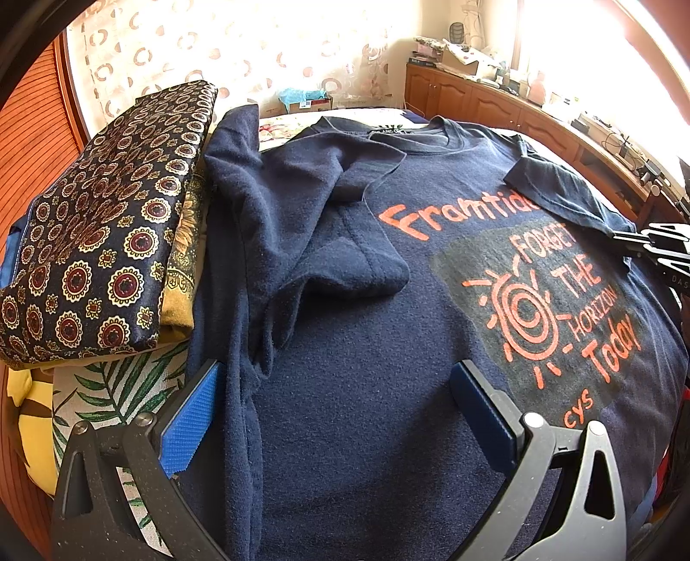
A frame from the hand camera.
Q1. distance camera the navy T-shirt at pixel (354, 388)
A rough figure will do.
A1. Maybe 11 cm.

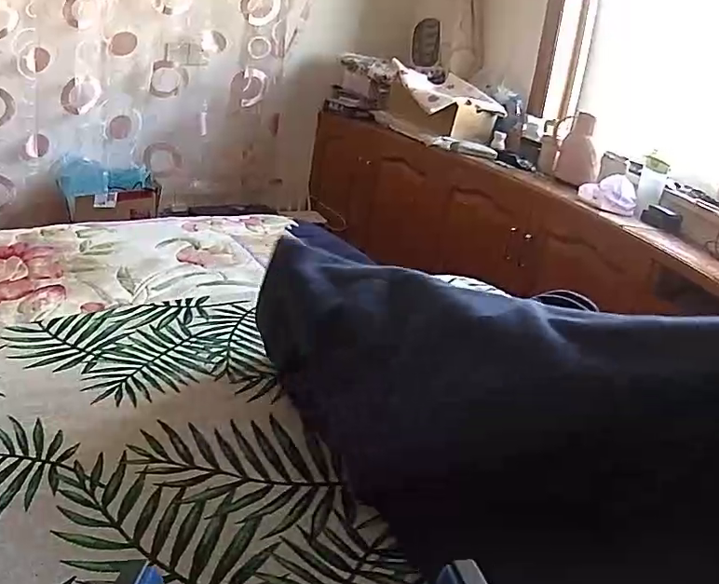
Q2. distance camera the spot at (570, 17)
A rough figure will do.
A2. Maybe 181 cm.

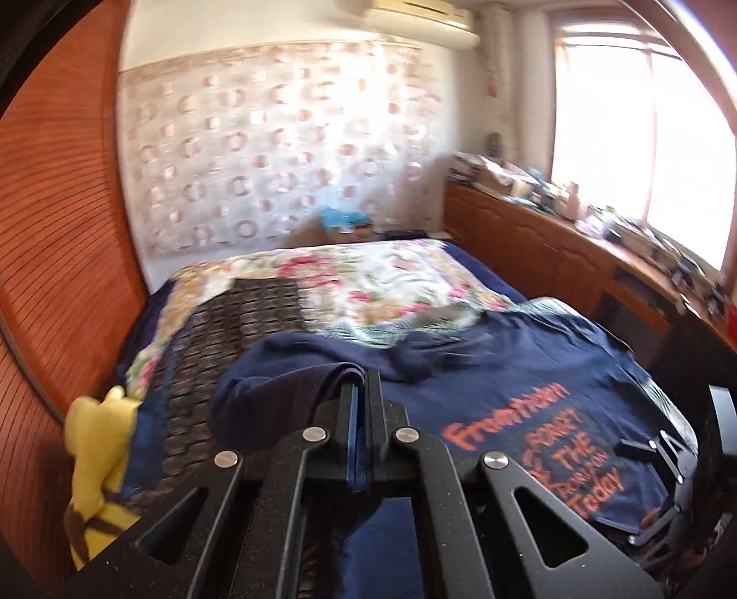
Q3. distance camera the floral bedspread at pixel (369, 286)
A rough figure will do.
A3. Maybe 109 cm.

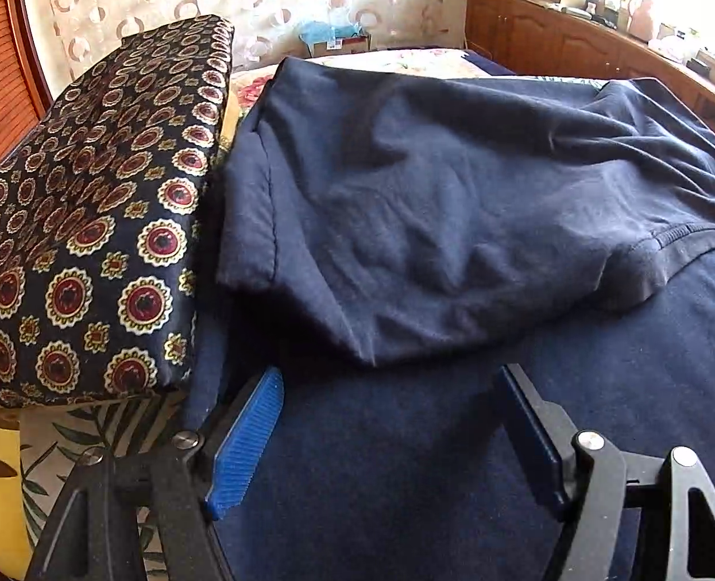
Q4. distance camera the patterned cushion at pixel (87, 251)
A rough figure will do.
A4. Maybe 8 cm.

